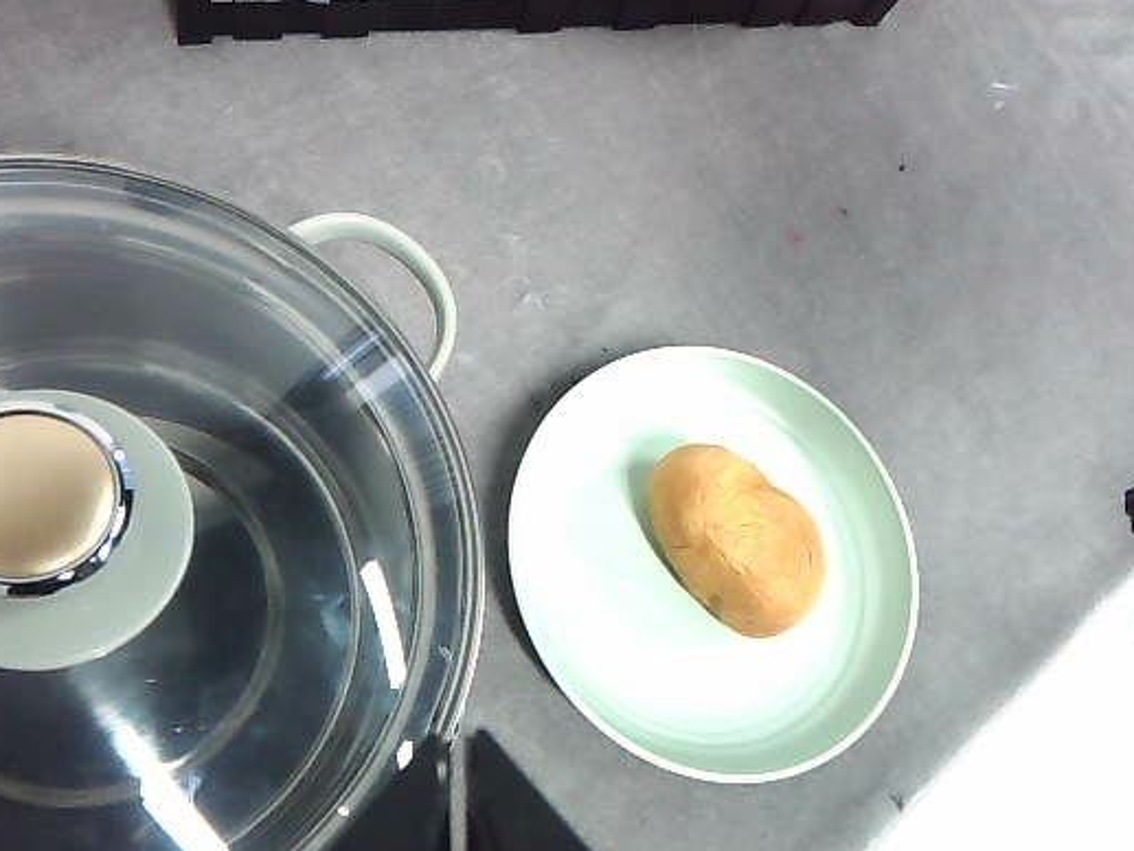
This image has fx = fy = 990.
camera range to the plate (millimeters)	461
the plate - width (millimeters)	204
